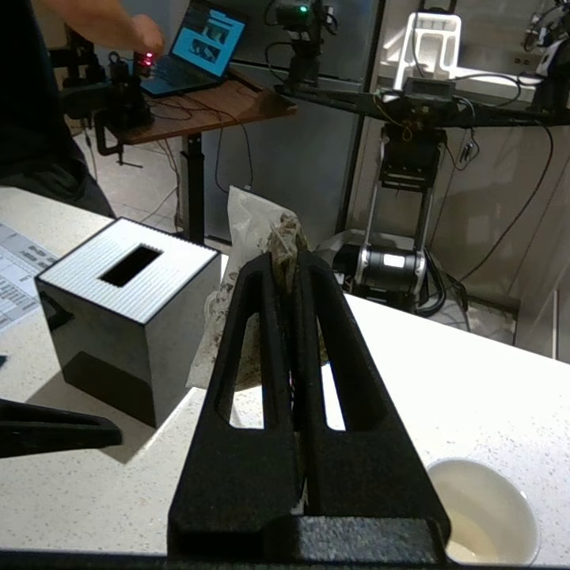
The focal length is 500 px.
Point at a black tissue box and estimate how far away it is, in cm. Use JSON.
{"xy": [127, 317], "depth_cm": 44.9}
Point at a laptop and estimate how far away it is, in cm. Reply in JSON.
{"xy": [207, 36], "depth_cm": 156.1}
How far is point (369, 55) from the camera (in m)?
1.498
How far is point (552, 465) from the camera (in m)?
0.501
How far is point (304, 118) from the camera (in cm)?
163.7
